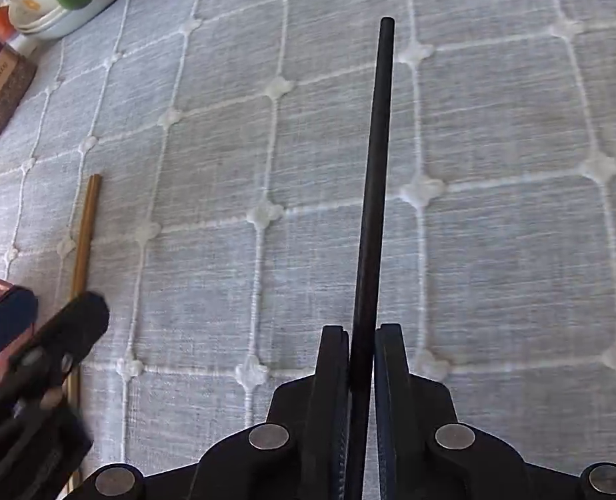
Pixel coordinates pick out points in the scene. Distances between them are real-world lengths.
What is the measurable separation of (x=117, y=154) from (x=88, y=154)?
0.030 metres

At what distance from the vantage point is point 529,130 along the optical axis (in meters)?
0.181

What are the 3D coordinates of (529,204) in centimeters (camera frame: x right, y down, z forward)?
(8.3, -1.6, 17.3)

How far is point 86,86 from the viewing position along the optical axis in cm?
33.4

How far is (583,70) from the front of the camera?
176mm

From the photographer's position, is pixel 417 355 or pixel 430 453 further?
pixel 417 355

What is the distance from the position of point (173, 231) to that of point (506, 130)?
166 mm

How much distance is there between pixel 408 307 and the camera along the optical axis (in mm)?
184

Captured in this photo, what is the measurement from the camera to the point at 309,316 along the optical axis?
0.202 m

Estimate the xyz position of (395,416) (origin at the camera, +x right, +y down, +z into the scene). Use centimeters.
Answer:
(1.3, 2.6, 7.3)

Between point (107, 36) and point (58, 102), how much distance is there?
0.211 feet

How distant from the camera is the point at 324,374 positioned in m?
0.086

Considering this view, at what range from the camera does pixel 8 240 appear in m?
0.326

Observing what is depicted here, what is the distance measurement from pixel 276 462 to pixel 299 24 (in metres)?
0.244

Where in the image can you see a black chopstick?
(377, 157)

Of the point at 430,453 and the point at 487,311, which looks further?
the point at 487,311

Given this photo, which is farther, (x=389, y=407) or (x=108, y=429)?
(x=108, y=429)

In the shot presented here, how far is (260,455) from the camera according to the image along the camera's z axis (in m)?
0.066
